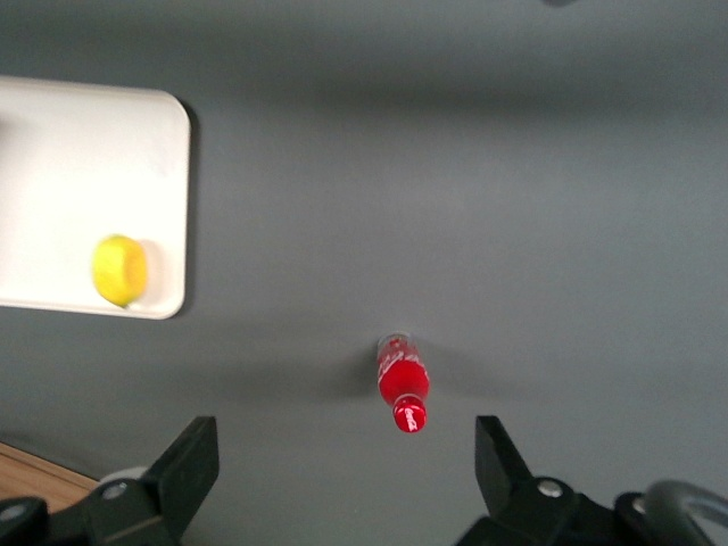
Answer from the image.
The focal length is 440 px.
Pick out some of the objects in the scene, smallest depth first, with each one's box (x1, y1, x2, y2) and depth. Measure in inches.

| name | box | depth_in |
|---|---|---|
| red soda bottle | [378, 333, 429, 433] | 15.3 |
| yellow object | [92, 234, 148, 307] | 18.7 |
| white tray | [0, 77, 190, 318] | 20.1 |

